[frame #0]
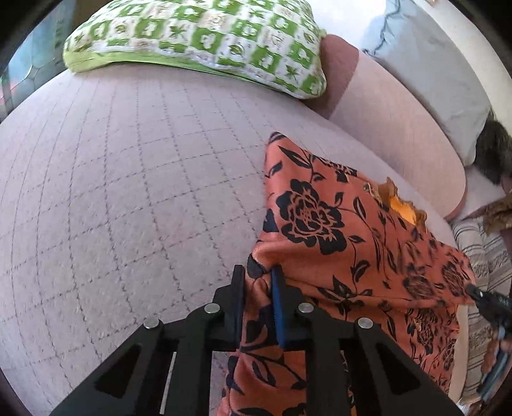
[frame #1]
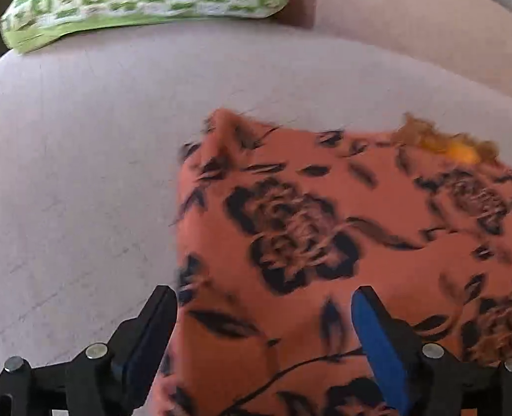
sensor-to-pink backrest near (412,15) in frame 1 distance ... 48.6cm
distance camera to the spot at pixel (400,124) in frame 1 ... 30.5cm
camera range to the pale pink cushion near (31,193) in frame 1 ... 20.6cm
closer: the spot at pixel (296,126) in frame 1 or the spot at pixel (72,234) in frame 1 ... the spot at pixel (72,234) in frame 1
